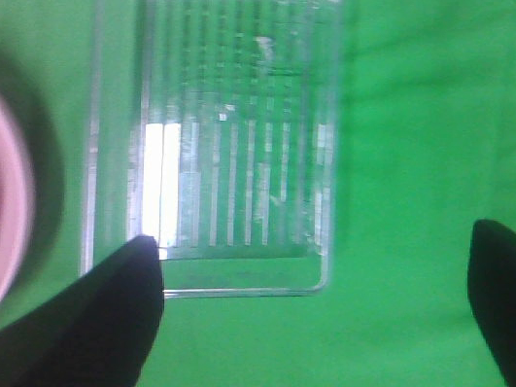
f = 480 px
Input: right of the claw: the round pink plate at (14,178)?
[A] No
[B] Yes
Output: [A] No
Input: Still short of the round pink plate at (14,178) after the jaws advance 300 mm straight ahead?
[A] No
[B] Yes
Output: [A] No
